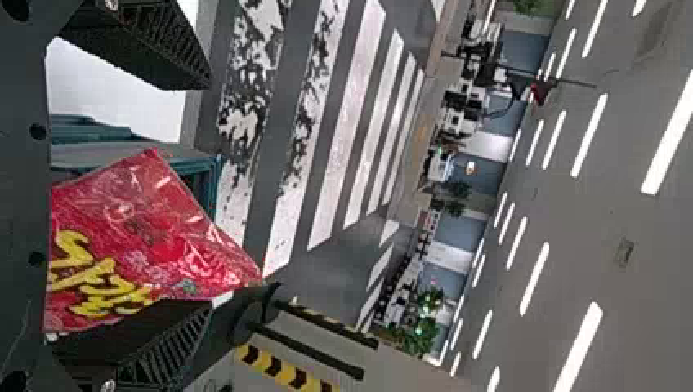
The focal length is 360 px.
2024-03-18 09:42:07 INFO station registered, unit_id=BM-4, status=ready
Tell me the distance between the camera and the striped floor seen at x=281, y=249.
8.9 feet.

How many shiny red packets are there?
There is one shiny red packet.

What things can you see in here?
I can see a red packet, black gripper parts, a teal object, a crosswalk, a road with white dashes, green plants and black-and-yellow striped pieces.

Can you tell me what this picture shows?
A gripper at the left edge is by a shiny red packet with yellow lettering, against a sideways street scene with a crosswalk and a road with white lane markings.

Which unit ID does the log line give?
The unit ID in the log line is BM-4.

